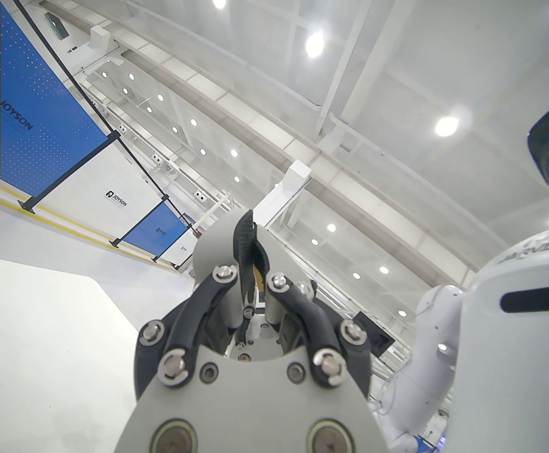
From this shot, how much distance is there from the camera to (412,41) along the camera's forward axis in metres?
2.608

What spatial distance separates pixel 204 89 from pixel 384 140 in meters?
4.870

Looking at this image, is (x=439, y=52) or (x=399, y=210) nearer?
(x=439, y=52)

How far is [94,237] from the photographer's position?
7.971ft

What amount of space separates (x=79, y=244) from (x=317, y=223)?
5.318 metres

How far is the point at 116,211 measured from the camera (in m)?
2.639

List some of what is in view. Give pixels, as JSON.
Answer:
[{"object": "key", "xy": [258, 277]}]

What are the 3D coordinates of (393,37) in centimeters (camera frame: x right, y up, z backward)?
(187.1, 268.1, -263.4)

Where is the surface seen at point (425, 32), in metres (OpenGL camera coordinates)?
(2.217, 2.624, -2.438)

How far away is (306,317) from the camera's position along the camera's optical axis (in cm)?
7.9

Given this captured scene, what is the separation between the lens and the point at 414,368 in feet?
1.361

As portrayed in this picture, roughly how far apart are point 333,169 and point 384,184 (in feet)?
3.986

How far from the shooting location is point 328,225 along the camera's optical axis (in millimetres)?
5698

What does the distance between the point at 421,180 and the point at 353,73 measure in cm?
243.9

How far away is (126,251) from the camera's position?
10.055 ft

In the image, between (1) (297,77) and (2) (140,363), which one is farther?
(1) (297,77)

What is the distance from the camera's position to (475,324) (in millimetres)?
270

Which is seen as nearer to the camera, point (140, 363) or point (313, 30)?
point (140, 363)
